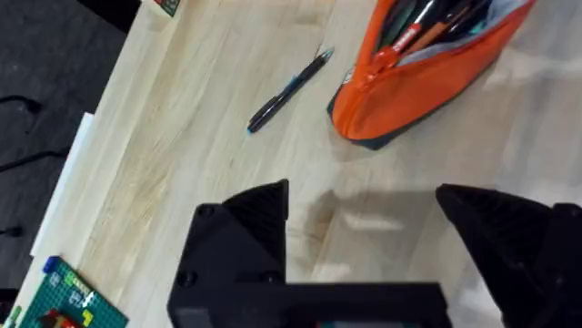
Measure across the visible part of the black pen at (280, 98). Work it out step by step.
Actual size: about 14.1 cm
Edges: (248, 131), (329, 49)
Size in pixels = sqrt((329 - 248)^2 + (131 - 49)^2) = 115 px
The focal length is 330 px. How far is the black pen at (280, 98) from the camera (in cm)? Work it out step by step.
Depth = focal length * actual size / size in pixels = 330 * 14.1 / 115 = 40.5 cm
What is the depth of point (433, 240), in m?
0.337
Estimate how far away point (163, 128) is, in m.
0.469
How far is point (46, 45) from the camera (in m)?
1.953
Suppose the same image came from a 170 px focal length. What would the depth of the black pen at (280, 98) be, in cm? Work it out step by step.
Depth = focal length * actual size / size in pixels = 170 * 14.1 / 115 = 20.8 cm
